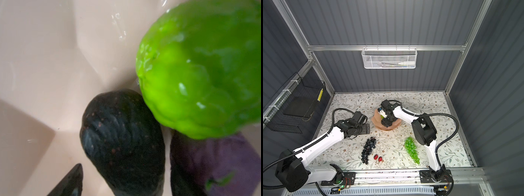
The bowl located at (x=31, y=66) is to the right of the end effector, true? No.
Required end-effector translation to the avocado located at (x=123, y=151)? Left: 0.1 inches, up: 1.1 inches, back: 0.3 inches.
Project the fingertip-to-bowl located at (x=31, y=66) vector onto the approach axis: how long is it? 0.9 inches.
